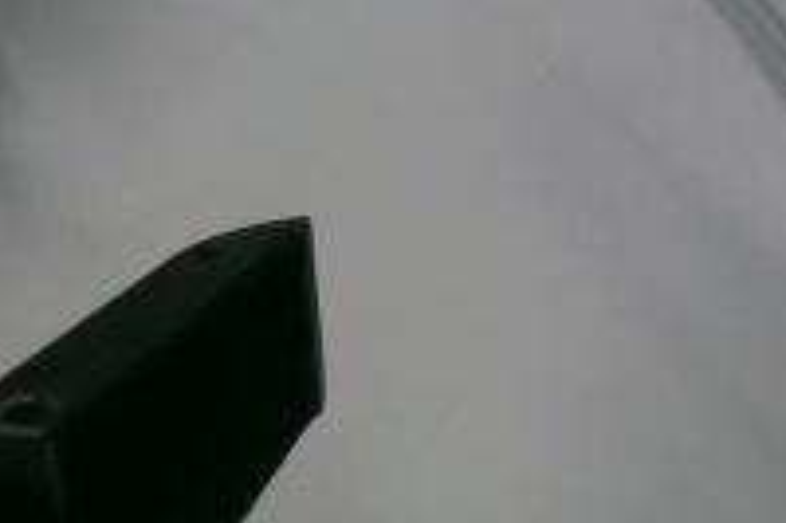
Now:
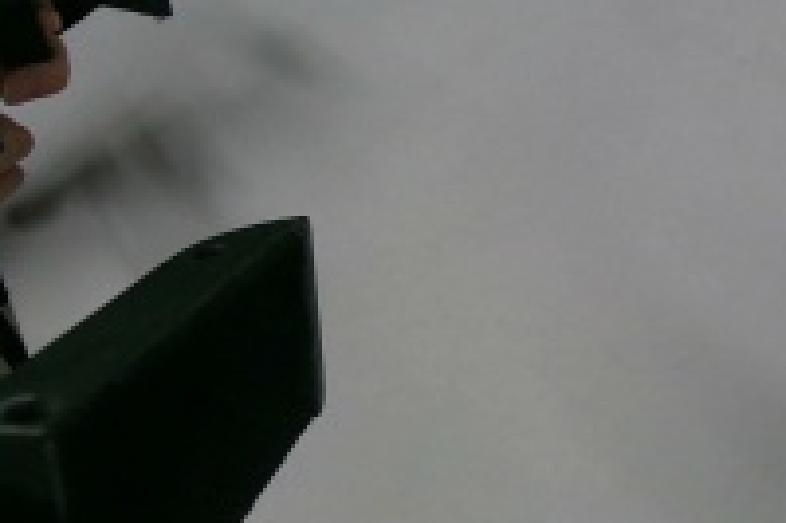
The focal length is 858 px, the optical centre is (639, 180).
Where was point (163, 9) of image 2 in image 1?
out of view
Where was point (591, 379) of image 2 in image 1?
[349, 416]
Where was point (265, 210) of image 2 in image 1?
[44, 146]
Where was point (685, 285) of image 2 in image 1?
[452, 329]
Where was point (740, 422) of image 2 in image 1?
[477, 489]
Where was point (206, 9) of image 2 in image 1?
out of view
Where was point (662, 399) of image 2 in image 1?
[410, 450]
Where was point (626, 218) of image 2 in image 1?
[409, 239]
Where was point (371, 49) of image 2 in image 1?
out of view
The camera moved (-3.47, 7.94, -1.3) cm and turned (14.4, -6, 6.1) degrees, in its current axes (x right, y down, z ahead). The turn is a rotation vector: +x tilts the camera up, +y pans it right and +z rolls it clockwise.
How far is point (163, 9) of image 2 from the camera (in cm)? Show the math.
In image 1: out of view, so can't triangulate
Estimated depth ≈ 34.3 cm
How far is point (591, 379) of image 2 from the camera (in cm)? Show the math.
In image 1: (349, 416)
Lens distortion: small
Corrected for the turn = (349, 416) rotated by (-14.4, 6, -6.1) degrees = (460, 688)
Shift in y = 688 − 379 = 309 px
Pixels from centre = 688 − 180 = 508 px
Depth = (focal length × move down − pixels from centre × move ahead) ÷ shift = (858 × 7.94 − 508 × (-1.3)) ÷ 309 = (6812.52 − (-660.4)) ÷ 309 = 7472.92 ÷ 309 = 24.2 cm
